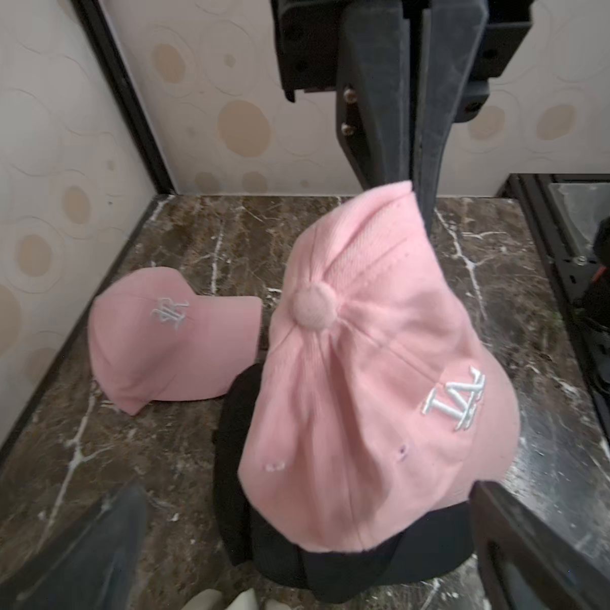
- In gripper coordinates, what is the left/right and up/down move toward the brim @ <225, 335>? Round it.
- Go 11 centimeters left and 15 centimeters down.
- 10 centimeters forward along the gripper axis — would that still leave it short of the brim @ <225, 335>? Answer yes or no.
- yes
